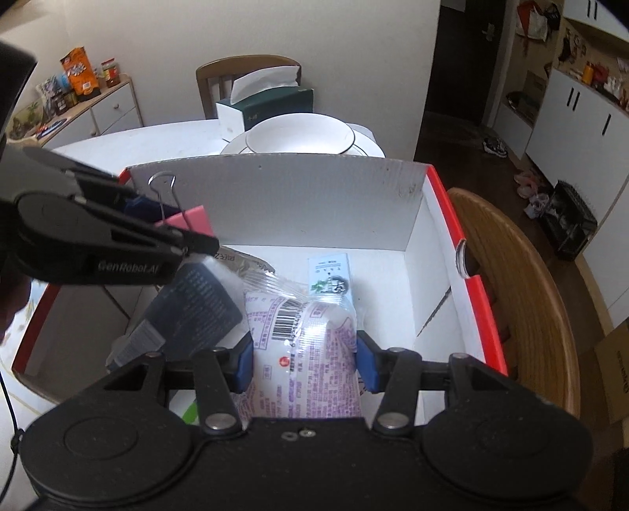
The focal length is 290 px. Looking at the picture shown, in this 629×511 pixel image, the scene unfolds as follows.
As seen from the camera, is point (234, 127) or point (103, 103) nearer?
point (234, 127)

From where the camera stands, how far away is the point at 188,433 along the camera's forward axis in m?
0.049

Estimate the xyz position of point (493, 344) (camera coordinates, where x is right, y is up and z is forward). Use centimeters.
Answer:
(9.3, -3.8, 12.3)

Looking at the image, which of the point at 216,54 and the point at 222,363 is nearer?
the point at 222,363

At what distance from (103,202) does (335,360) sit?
6.75 inches

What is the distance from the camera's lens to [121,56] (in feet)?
2.765

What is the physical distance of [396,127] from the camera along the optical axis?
1.117 metres

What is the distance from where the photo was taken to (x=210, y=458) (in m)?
0.044

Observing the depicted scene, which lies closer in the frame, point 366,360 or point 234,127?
point 366,360

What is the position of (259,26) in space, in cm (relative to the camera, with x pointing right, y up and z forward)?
(-18.4, 91.3, 81.0)

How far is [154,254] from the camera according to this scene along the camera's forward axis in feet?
0.399

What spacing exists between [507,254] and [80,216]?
0.386 meters

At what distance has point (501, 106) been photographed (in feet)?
6.473

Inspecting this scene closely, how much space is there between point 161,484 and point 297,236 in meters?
0.266

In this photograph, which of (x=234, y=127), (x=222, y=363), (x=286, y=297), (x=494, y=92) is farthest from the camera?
(x=494, y=92)

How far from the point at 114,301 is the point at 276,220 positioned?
172 mm

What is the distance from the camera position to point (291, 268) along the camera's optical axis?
0.940 ft

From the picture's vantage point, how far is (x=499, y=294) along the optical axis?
0.304m

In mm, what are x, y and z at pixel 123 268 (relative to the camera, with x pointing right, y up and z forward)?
(-82, 0, 111)

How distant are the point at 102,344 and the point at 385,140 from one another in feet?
4.167

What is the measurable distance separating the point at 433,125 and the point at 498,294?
2.449 metres

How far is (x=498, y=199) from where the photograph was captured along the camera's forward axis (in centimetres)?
161.0

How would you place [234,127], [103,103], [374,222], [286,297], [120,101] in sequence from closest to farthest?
[286,297]
[374,222]
[234,127]
[103,103]
[120,101]
